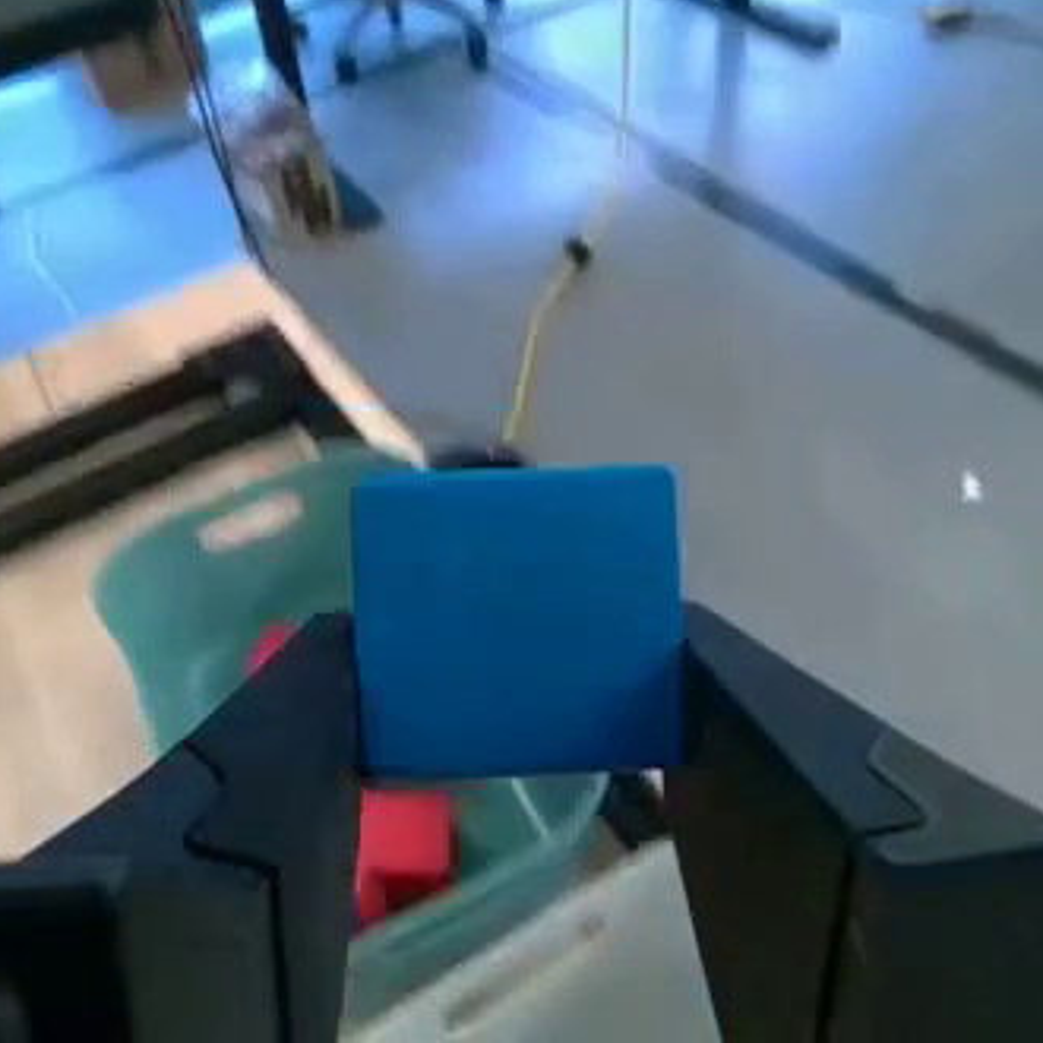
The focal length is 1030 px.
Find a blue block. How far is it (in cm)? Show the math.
Position in the image: (516, 617)
Endpoints: (355, 628), (684, 617)
Size in the image = √((684 − 355)² + (628 − 617)²) = 329 px
Real size ≈ 2.9 cm
Depth = focal length × real size / size in the image = 1030 × 2.9 / 329 = 9.1 cm
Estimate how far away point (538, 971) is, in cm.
30.8
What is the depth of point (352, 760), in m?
0.093
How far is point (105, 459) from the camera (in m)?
0.575
